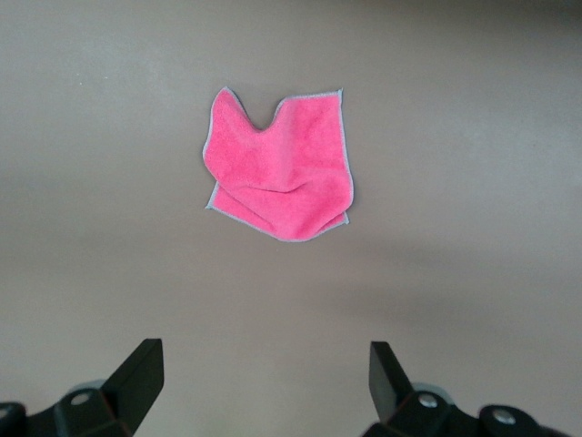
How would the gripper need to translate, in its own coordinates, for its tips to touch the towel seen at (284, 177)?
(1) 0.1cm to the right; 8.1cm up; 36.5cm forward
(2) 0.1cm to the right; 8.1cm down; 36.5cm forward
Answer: (1)
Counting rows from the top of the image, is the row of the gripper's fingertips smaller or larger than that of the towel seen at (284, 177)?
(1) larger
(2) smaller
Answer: (1)
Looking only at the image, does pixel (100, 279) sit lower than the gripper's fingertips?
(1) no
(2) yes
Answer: (1)
